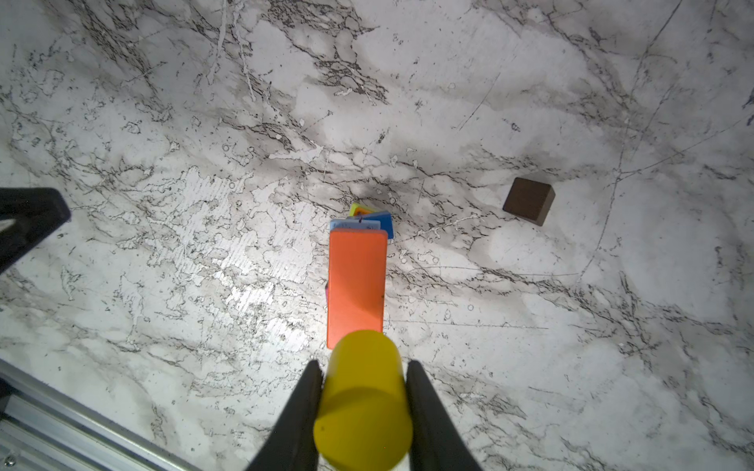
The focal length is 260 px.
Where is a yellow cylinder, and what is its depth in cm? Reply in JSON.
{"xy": [362, 424], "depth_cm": 7.5}
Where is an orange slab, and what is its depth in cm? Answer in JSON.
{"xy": [357, 246], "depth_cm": 13.4}
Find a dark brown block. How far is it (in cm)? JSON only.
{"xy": [530, 198], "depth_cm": 22.0}
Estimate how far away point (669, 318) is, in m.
0.242
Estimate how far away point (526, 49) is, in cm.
22.0
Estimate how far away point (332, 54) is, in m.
0.223
